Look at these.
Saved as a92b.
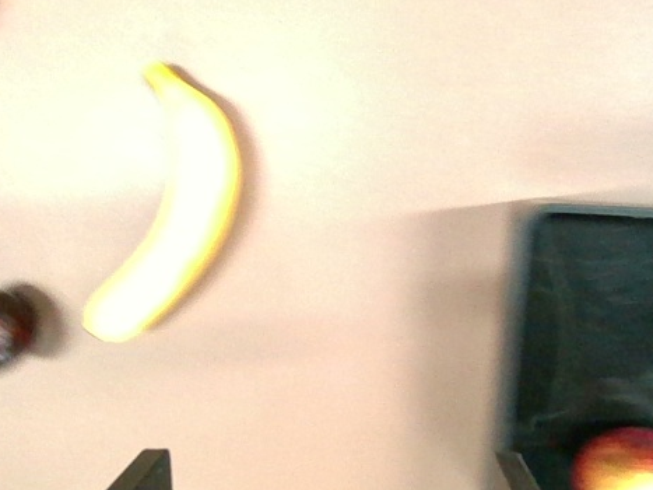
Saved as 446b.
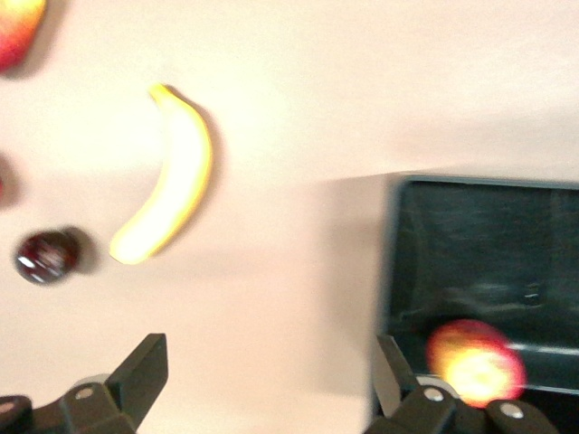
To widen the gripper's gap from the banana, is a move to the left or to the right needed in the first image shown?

right

